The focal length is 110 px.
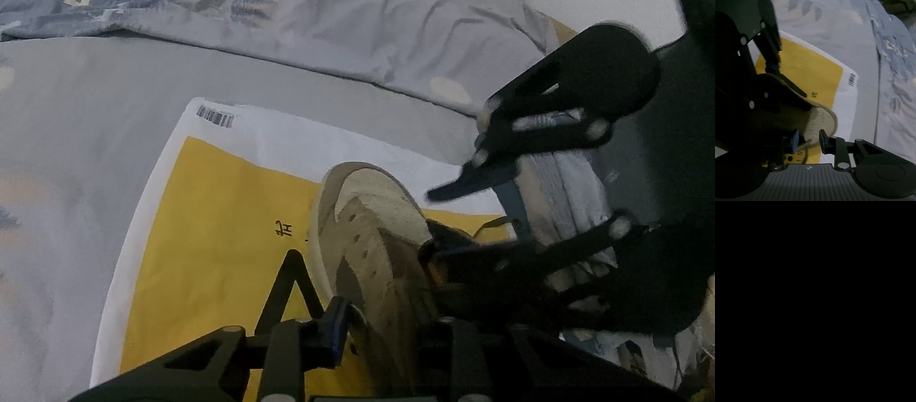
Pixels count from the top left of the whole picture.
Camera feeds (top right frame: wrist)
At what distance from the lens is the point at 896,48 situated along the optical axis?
1.932 ft

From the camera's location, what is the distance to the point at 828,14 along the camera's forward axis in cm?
29.5

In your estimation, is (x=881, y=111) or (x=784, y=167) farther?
(x=881, y=111)

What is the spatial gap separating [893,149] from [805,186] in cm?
70.6

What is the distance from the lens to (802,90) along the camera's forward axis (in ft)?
0.786

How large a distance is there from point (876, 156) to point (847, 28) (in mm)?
417

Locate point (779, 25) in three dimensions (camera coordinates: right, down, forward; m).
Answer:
(-0.078, -0.171, 0.213)

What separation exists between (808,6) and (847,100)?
0.966ft

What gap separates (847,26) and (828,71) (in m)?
0.234

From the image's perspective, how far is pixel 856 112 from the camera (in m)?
0.326

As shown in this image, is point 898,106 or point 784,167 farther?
point 898,106

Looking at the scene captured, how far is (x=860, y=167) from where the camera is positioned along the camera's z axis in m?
0.051

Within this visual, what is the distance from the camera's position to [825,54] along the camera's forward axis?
261mm

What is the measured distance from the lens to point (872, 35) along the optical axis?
461 mm

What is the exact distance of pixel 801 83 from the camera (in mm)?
241

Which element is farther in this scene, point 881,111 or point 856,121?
point 881,111

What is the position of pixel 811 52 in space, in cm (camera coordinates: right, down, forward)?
(-0.9, -10.6, 24.2)

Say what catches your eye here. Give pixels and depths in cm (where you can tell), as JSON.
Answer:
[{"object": "brown lace", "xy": [806, 144]}, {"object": "mailer", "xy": [809, 69], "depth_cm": 24.6}]
